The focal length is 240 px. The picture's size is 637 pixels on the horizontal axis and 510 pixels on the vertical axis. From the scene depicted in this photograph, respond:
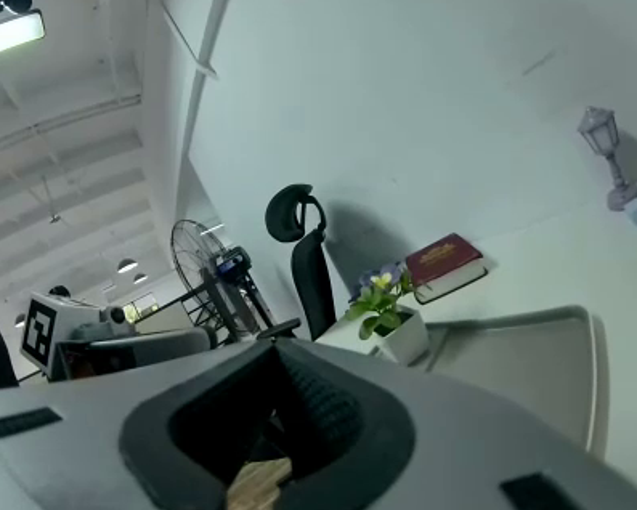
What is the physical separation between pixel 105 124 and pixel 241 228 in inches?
104.12

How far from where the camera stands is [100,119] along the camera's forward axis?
1945 mm

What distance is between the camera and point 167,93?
1.419 metres

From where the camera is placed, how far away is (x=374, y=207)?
0.793 metres

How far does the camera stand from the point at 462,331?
1.132 feet

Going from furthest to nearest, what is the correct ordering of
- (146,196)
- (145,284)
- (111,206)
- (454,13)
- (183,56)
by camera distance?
1. (145,284)
2. (146,196)
3. (111,206)
4. (183,56)
5. (454,13)

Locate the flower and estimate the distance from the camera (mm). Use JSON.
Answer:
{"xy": [387, 303], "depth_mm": 336}

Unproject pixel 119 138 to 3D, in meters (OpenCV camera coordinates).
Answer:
(-2.884, -1.617, 2.536)

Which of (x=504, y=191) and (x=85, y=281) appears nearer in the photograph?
(x=504, y=191)

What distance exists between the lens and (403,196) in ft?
2.299

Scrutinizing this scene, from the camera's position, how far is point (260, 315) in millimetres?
1372

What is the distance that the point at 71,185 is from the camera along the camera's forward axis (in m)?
2.422

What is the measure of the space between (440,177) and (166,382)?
2.256ft

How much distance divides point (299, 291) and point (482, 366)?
39.2 centimetres

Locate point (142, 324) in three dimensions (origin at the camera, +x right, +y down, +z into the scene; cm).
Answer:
(-174.5, 78.1, 208.0)

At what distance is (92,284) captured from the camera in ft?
14.100

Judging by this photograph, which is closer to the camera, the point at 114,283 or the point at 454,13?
the point at 454,13

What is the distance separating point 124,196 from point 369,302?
4765mm
